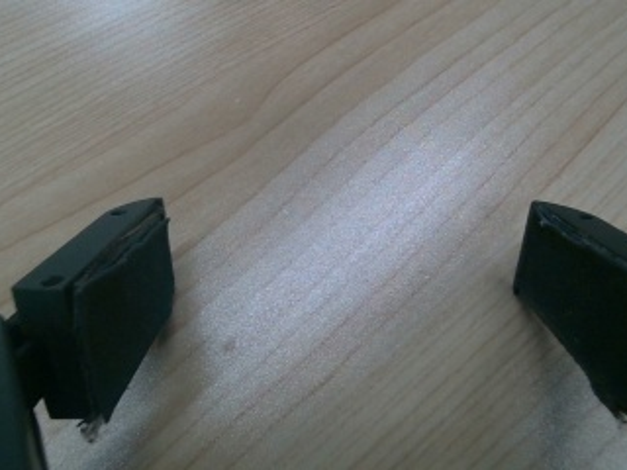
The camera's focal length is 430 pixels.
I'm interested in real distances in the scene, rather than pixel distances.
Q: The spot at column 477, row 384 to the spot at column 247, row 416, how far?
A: 51 mm.
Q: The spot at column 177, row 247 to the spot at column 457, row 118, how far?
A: 87 mm.
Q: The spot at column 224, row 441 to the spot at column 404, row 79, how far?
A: 110 mm.
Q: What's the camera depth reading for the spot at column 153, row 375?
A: 94 mm.
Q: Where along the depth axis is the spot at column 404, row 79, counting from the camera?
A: 130 mm.
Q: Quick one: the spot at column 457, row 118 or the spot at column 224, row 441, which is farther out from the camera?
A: The spot at column 457, row 118.
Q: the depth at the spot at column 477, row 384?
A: 94 mm.
